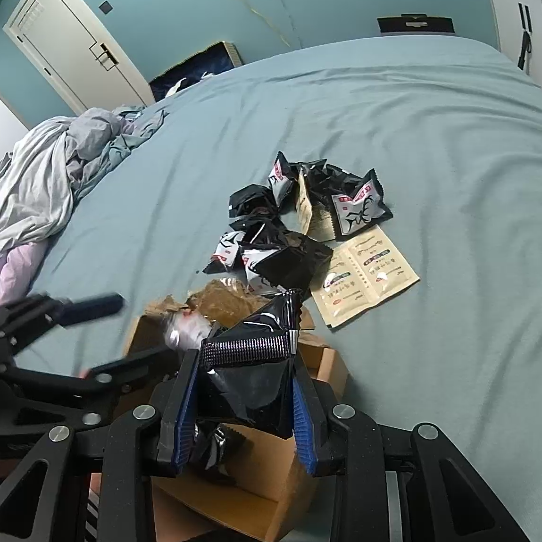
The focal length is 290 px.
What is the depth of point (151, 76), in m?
1.684
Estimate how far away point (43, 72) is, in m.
1.623
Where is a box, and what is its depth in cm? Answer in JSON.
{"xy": [272, 495], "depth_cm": 19.5}
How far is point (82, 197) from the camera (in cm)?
72.4
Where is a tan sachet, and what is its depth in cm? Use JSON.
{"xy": [366, 271], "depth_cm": 25.3}
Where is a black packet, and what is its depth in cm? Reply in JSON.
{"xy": [246, 364], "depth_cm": 11.2}
